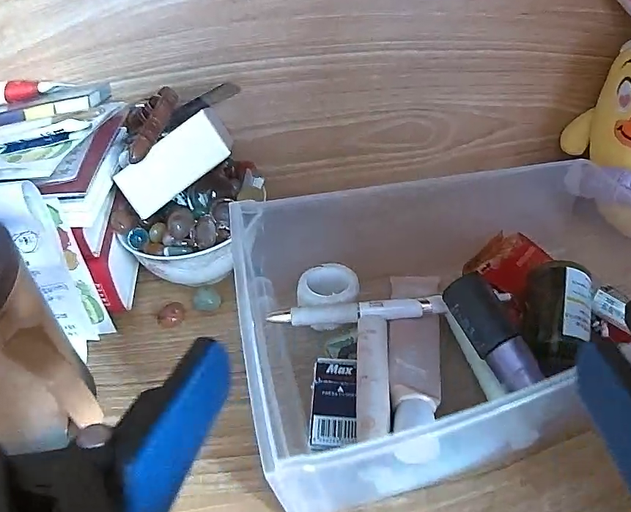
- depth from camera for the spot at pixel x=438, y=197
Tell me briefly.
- 27.4 cm from the camera.
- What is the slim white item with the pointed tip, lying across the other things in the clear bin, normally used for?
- Writing
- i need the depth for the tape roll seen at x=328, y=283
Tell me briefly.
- Approximately 27.7 cm.
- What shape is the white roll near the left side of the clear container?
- Round, like a ring
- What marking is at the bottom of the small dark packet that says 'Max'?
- A barcode
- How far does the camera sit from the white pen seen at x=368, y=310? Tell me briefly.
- 25.0 cm from the camera.
